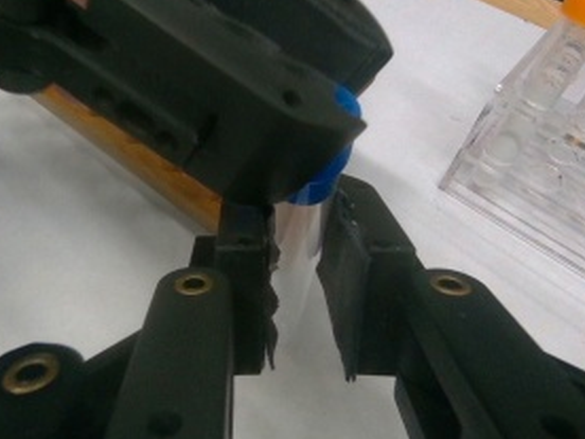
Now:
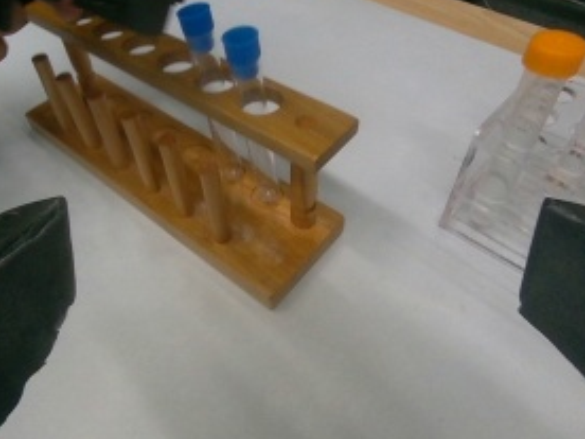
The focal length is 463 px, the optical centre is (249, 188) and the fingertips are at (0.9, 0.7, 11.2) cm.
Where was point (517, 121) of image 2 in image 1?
[539, 77]
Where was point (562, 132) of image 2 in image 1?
[572, 95]
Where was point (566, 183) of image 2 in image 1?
out of view
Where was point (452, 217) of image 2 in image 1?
[453, 178]
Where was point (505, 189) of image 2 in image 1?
[516, 150]
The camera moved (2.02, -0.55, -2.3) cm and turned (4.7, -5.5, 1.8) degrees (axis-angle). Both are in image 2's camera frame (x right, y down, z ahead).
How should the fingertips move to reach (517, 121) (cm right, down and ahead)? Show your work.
Same point in image 1: (539, 77)
Lens distortion: small
Without the rotation = (539, 77) rotated by (-4.7, 5.5, -1.8) degrees = (596, 100)
Disparity in x = 596 - 517 = 79 px
Pixels from centre = 596 - 249 = 347 px
Depth = (focal length · move right - pixels from centre · move ahead) / disparity = (463 · 2.02 - 347 · (-2.3)) / 79 = (935.26 - (-798.1)) / 79 = 1733.36 / 79 = 21.9 cm
Right of the camera = (x - centre x) · depth / focal length = (517 - 249) · 21.9 / 463 = 12.7 cm
Down from the camera = (y - centre y) · depth / focal length = (121 - 188) · 21.9 / 463 = -3.2 cm
From the fingertips = (right, down, depth) - fingertips = (12.7, -3.2, 21.9) - (0.9, 0.7, 11.2) = (11.8, -3.9, 10.7) cm
Between the fingers? no
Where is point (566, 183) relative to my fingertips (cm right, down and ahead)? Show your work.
Same point in image 1: out of view, so can't triangulate
Depth by eye ≈ 20.3 cm
Right of the camera ≈ 14.1 cm
Down from the camera ≈ -0.2 cm
From the fingertips = (right, down, depth) - fingertips = (14.1, -0.2, 20.3) - (0.9, 0.7, 11.2) = (13.2, -0.9, 9.1) cm
Between the fingers? no
